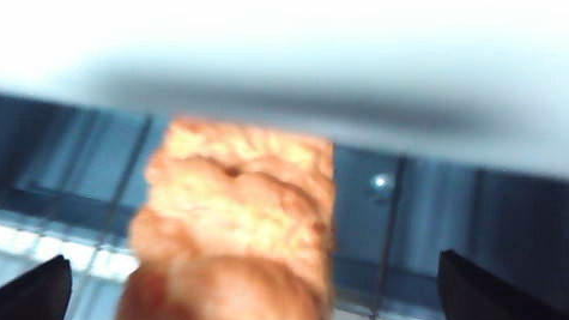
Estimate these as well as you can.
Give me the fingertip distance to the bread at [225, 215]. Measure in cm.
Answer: 1.5 centimeters from the fingertips.
